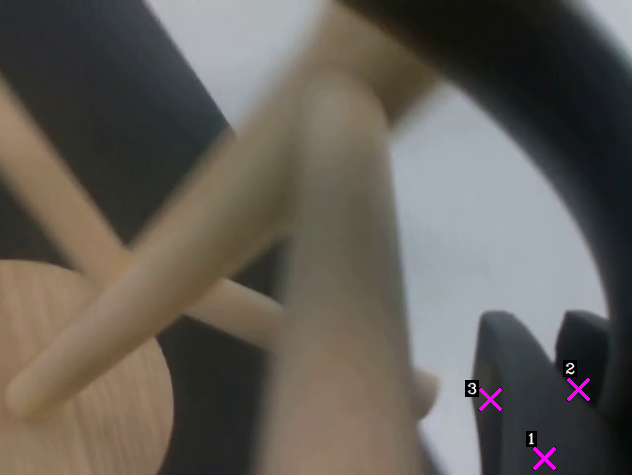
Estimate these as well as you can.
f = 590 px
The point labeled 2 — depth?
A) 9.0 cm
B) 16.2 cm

A

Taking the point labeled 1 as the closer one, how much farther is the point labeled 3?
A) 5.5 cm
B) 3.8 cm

B

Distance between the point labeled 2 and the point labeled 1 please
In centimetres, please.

2.1 cm

